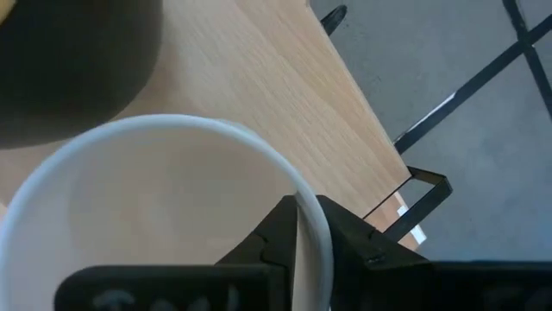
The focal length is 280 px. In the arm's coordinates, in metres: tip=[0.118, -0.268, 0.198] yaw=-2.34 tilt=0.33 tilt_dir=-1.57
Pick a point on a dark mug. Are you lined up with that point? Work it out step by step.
Dark mug: at (79, 44)
Going straight down, the gripper lands at: (268, 173)
Offset right in the picture: about -0.066 m
Offset up in the picture: about 0.052 m
Picture right, in the arm's axes = (cos(yaw), sin(yaw)) = (cos(-2.34), sin(-2.34)) = (-0.696, -0.718)
Picture up, in the arm's axes = (-sin(yaw), cos(yaw)) = (0.718, -0.696)
Move = offset right * picture right + offset up * picture up = -0.066 * (-0.696, -0.718) + 0.052 * (0.718, -0.696) = (0.083, 0.011) m
New position = tip + move = (0.118, -0.268) + (0.083, 0.011) = (0.201, -0.257) m
Distance to move = sqrt(0.083^2 + 0.011^2) = 0.084 m
Lined up (within 0.02 m)? 0.084 >= 0.02, so no
